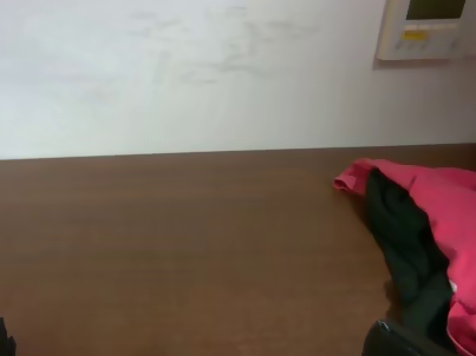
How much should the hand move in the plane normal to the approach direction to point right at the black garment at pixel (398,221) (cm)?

right by 21.7 / down by 11.5

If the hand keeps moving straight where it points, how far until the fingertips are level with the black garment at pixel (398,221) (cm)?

27.9

